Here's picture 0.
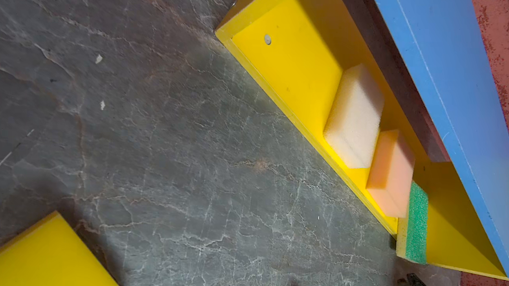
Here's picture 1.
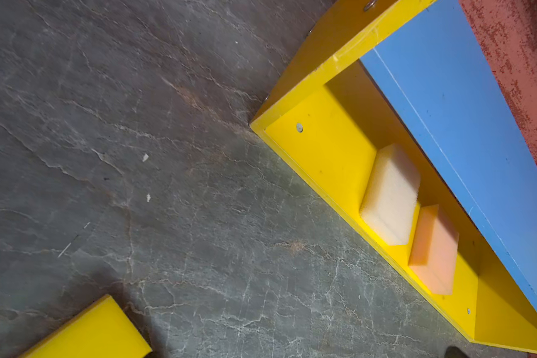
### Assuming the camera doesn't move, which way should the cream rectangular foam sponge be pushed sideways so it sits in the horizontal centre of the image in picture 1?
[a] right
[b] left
[b]

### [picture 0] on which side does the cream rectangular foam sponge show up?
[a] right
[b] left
[a]

